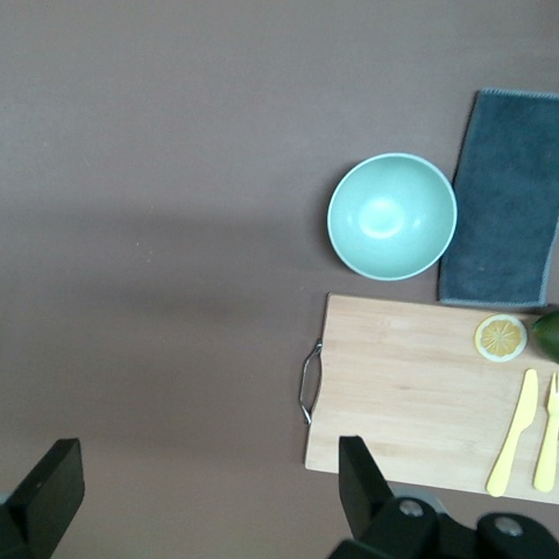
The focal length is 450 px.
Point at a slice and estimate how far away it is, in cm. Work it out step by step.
Position in the image: (501, 337)
Endpoints: (474, 338), (526, 338)
Size in the image = 526 − 474 = 52 px
Real size ≈ 5.9 cm
Distance = focal length × real size ÷ size in the image = 450 × 5.9 ÷ 52 = 51.1 cm
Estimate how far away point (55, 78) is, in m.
0.524
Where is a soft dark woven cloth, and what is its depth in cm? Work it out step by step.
Position in the image: (524, 134)
Endpoints: (485, 305), (535, 92)
Size in the image = √((535 − 485)² + (305 − 92)²) = 219 px
Real size ≈ 23.8 cm
Distance = focal length × real size ÷ size in the image = 450 × 23.8 ÷ 219 = 48.9 cm
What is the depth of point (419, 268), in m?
0.482
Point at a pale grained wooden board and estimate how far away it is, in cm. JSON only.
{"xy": [408, 384], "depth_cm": 55.0}
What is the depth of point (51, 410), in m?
0.615
